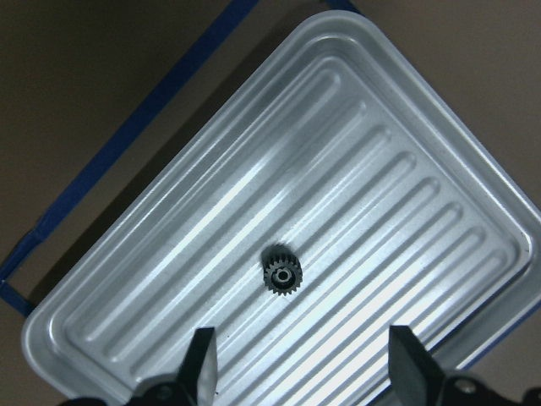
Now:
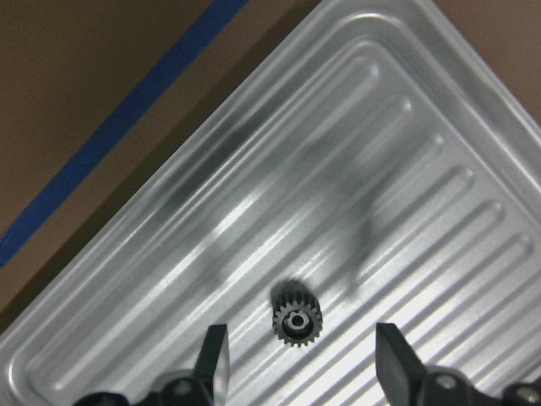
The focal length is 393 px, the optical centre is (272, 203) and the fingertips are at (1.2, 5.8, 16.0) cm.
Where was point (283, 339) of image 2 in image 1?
[272, 290]
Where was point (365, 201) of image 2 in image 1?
[333, 181]
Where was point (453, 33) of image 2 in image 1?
[395, 51]
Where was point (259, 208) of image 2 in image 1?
[250, 189]
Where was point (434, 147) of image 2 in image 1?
[384, 137]
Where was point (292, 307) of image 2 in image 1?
[279, 265]
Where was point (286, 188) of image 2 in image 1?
[271, 172]
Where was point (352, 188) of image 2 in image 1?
[323, 170]
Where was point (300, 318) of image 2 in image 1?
[285, 273]
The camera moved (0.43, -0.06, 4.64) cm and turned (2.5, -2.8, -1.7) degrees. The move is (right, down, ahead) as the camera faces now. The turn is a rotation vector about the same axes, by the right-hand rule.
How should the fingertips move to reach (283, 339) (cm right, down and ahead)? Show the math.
Match in image 1: (272, 290)
Lens distortion: small
Corrected for the turn = (272, 290) rotated by (-2.5, 2.8, 1.7) degrees = (288, 309)
Parallax in y = 309 - 339 = -30 px
Pixels from centre = 309 - 203 = 106 px
Depth = (focal length × move down - pixels from centre × move ahead) / parallax = (393 × (-0.06) - 106 × 4.64) / (-30) = (-23.58 - 491.84) / (-30) = -515.42 / (-30) = 17.2 cm
Right of the camera = (x - centre x) × depth / focal length = (283 - 272) × 17.2 / 393 = 0.5 cm
Down from the camera = (y - centre y) × depth / focal length = (339 - 203) × 17.2 / 393 = 6.0 cm
Offset = (right, down, depth) - fingertips = (0.5, 6.0, 17.2) - (1.2, 5.8, 16.0) = (-0.7, 0.2, 1.2) cm
Between the fingers? maybe
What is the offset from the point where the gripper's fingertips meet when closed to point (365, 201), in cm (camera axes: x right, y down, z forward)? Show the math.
Match in image 1: (333, 181)
Lens distortion: small
Corrected for the turn = (333, 181) rotated by (-2.5, 2.8, 1.7) degrees = (353, 200)
Parallax in x = 353 - 365 = -12 px
Pixels from centre = 353 - 272 = 81 px
Depth = (focal length × move right - pixels from centre × move ahead) / parallax = (393 × 0.43 - 81 × 4.64) / (-12) = (168.99 - 375.84) / (-12) = -206.85 / (-12) = 17.2 cm
Right of the camera = (x - centre x) × depth / focal length = (365 - 272) × 17.2 / 393 = 4.1 cm
Down from the camera = (y - centre y) × depth / focal length = (201 - 203) × 17.2 / 393 = -0.1 cm
Offset = (right, down, depth) - fingertips = (4.1, -0.1, 17.2) - (1.2, 5.8, 16.0) = (2.9, -5.9, 1.2) cm
Between the fingers? no
